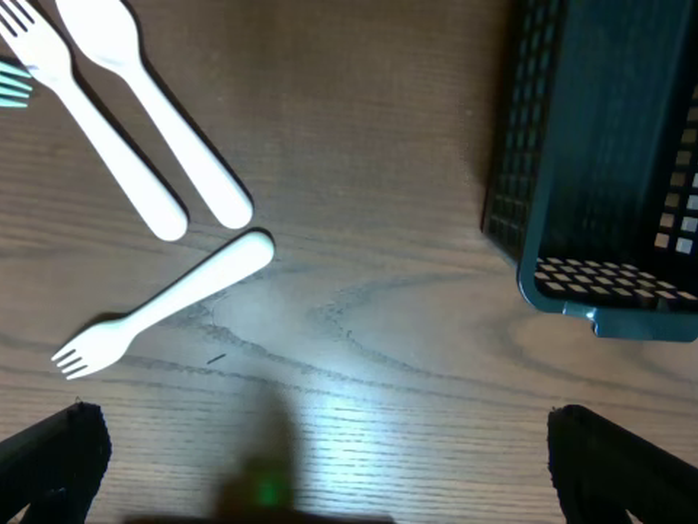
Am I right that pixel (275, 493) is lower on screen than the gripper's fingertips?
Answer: Yes.
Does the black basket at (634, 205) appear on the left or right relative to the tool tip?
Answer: Right.
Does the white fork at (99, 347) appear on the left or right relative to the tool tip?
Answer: Left.
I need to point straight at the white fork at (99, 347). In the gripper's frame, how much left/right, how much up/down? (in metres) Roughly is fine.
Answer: Left: 0.14 m and down: 0.11 m.
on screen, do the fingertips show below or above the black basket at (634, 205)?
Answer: Below.
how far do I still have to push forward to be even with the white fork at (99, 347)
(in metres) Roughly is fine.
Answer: 0.17 m.
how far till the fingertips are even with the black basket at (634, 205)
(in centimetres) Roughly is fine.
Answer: 21 cm.
